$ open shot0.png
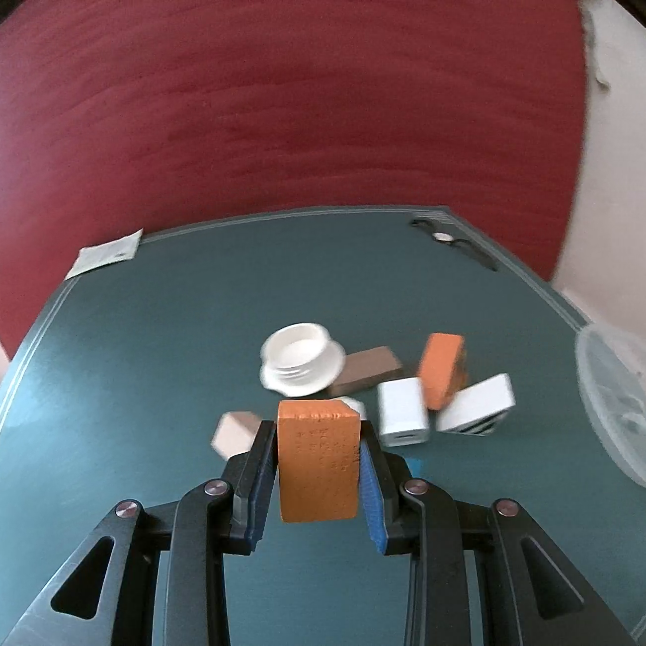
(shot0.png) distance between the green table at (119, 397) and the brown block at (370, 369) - 216 mm
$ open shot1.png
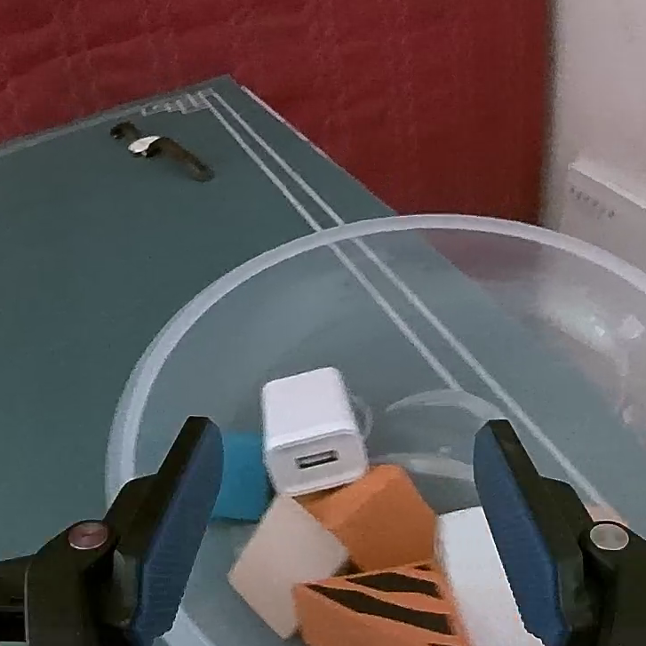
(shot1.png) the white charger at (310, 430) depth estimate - 167 mm
